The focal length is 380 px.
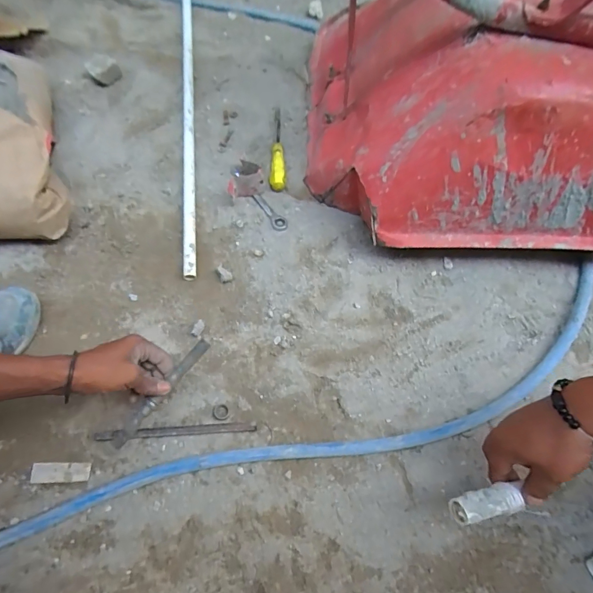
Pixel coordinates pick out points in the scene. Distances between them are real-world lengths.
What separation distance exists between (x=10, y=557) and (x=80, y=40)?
0.995 metres

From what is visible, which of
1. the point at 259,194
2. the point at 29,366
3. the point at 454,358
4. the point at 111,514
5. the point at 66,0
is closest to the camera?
the point at 29,366

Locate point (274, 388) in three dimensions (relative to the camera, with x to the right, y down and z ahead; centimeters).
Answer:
(-3.3, 13.6, 55.1)

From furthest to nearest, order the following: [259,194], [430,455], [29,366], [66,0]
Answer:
[66,0] > [259,194] > [430,455] > [29,366]

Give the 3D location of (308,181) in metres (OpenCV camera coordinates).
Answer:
(0.020, -0.213, 0.706)

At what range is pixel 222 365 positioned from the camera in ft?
1.819

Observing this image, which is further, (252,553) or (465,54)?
(465,54)

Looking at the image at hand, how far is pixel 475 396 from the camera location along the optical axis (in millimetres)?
574

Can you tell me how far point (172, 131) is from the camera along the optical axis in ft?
2.398

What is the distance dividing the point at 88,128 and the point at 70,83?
0.357 ft

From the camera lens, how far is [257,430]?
0.521m

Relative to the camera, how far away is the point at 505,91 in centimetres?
50.2

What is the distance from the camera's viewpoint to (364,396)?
558mm

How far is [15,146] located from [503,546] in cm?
87.2

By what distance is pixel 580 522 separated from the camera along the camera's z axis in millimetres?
515

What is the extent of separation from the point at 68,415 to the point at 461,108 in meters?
0.676

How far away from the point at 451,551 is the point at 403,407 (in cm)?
18.0

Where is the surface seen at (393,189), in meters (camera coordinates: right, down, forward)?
(0.143, -0.160, 0.582)

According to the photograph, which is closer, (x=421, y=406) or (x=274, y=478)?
(x=274, y=478)

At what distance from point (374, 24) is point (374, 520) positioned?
2.731 feet

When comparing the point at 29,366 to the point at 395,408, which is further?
the point at 395,408

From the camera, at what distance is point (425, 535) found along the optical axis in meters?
0.487

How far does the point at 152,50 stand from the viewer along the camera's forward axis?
2.667ft
